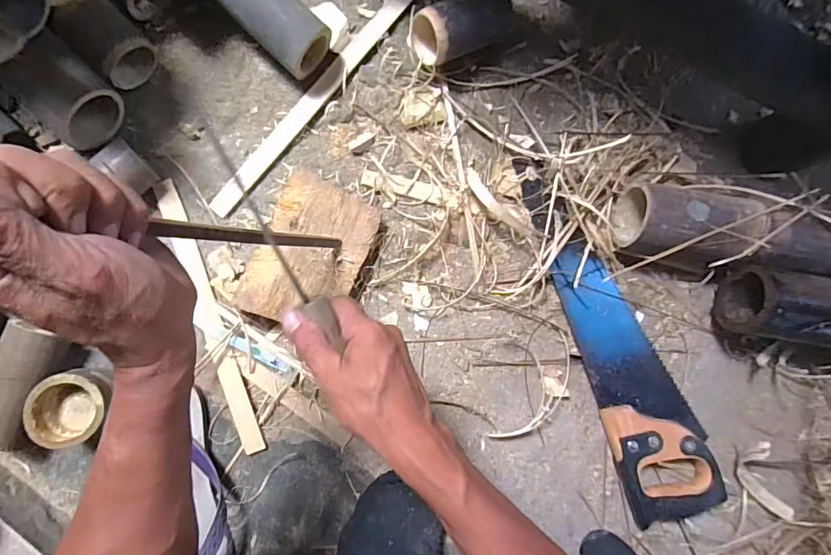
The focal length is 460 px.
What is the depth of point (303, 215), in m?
0.50
